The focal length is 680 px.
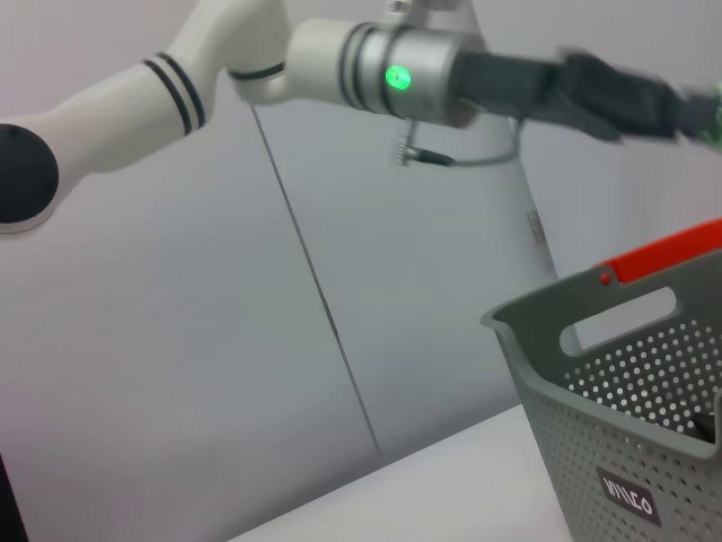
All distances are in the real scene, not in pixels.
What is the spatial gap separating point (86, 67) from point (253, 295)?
1.021ft

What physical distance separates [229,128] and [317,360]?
0.974 feet

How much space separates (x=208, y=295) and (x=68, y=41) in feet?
1.03

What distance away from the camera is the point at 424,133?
2.789ft

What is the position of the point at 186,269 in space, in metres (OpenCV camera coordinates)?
(-0.211, -0.004, 0.795)

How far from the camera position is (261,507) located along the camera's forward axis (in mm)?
828

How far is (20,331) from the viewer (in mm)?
758

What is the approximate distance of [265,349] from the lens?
32.43 inches

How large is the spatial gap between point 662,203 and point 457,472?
1.281ft

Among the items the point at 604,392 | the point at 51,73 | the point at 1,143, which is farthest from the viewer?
the point at 51,73

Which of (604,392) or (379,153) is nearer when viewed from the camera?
(604,392)

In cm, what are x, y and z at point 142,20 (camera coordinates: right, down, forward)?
(-25.0, -28.0, 76.6)

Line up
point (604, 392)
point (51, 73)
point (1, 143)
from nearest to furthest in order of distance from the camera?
point (1, 143) < point (604, 392) < point (51, 73)

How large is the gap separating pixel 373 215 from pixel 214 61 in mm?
400

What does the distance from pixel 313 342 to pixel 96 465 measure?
281 millimetres

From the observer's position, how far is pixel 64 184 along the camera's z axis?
430 millimetres

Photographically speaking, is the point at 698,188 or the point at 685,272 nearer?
the point at 685,272

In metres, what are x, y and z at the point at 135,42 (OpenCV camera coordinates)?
(-0.258, -0.256, 0.767)

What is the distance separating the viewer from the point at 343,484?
33.49 inches

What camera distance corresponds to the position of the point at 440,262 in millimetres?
870

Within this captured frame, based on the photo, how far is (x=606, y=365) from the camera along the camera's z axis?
0.59m

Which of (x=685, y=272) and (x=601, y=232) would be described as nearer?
(x=685, y=272)

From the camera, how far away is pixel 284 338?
0.83m
